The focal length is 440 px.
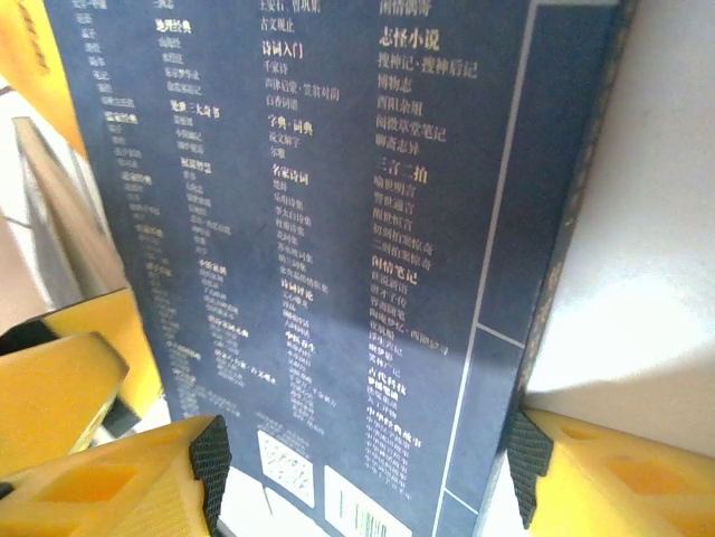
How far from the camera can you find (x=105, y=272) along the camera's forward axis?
232mm

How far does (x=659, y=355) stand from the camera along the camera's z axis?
0.067 meters

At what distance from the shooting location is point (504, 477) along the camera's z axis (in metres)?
0.100

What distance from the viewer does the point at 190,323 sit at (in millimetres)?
147

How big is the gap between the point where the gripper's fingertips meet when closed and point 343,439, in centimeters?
3.3

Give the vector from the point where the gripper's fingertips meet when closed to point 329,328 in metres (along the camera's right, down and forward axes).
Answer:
(-0.009, -0.021, 0.012)

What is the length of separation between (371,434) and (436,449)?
0.020m

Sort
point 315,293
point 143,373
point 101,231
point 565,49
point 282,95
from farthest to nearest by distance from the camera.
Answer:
point 101,231
point 143,373
point 315,293
point 282,95
point 565,49

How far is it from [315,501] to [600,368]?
0.117 metres

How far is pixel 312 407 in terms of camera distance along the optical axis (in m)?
0.126

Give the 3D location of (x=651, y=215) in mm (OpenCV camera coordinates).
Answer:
(41, -8, 61)

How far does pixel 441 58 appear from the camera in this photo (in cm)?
6.1

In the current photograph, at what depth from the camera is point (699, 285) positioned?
0.197ft

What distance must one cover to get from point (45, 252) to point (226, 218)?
26.9cm

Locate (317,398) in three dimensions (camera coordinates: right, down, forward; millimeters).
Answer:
(-11, 35, 122)

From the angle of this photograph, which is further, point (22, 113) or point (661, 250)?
point (22, 113)

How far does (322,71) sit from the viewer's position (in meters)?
0.074

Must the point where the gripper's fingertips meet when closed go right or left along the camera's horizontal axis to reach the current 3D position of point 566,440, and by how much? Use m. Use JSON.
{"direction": "right", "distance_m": 0.033}

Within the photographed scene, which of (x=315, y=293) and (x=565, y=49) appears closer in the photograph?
(x=565, y=49)

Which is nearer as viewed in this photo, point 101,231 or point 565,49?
point 565,49

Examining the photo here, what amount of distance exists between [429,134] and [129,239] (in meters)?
0.115

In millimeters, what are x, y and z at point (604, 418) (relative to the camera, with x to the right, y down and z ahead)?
(43, 26, 77)

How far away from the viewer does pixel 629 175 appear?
60 millimetres

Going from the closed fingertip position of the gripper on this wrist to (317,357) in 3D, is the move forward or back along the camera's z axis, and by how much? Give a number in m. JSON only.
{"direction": "forward", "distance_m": 0.021}

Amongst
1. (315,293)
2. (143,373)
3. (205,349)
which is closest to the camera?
(315,293)

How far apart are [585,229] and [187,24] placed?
0.085 meters

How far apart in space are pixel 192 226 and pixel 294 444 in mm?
77
